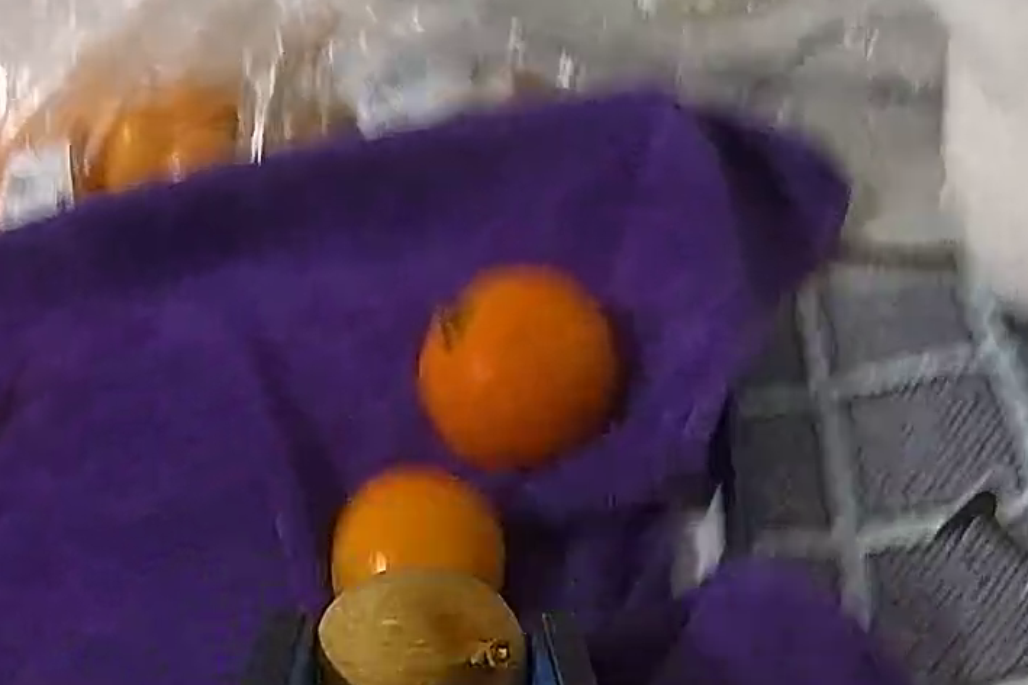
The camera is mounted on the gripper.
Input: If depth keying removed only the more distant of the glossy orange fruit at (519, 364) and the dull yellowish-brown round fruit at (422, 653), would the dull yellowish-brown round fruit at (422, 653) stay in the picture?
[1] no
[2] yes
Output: 2
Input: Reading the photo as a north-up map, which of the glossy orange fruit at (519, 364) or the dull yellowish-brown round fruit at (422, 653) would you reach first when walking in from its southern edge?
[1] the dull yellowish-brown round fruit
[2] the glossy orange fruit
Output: 1
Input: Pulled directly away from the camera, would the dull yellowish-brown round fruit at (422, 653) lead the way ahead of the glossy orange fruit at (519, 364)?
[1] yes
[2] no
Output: 2
